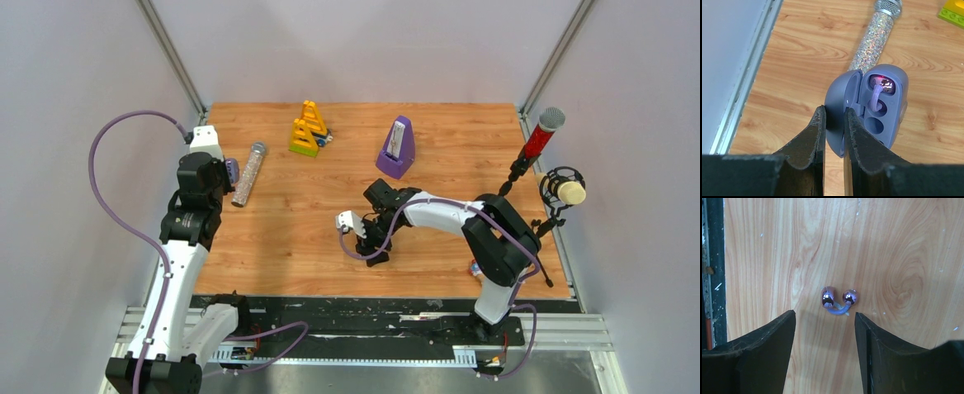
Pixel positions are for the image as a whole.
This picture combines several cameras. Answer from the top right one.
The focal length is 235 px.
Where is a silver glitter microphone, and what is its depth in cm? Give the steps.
Position in the image: (873, 40)
Opposite edges: (866, 30), (886, 39)
Apparent span = √((886 - 866)² + (39 - 30)²) = 22 px
True span ≈ 4.0 cm
Distance from the camera = focal length · true span / apparent span = 235 · 4.0 / 22 = 42.7 cm
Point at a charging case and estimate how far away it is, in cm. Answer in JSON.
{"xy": [880, 105], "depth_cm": 14.6}
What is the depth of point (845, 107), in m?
0.137
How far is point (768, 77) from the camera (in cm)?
43.8
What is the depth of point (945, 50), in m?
0.417
